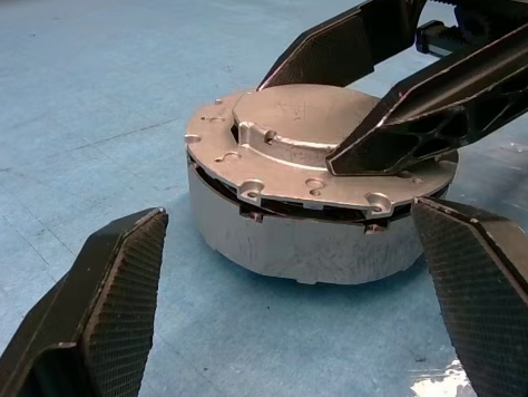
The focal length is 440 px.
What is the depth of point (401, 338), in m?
0.130
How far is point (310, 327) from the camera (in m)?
0.133
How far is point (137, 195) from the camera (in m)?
0.185
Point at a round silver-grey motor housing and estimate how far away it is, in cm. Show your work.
Pixel: (271, 207)
Edge pixels: (188, 180), (446, 187)
Span in pixels = √((446 − 188)² + (187 − 180)²) = 258 px
Physical span ≈ 7.8 cm
Distance from the camera = focal length × physical span ÷ span in pixels = 440 × 7.8 ÷ 258 = 13.3 cm
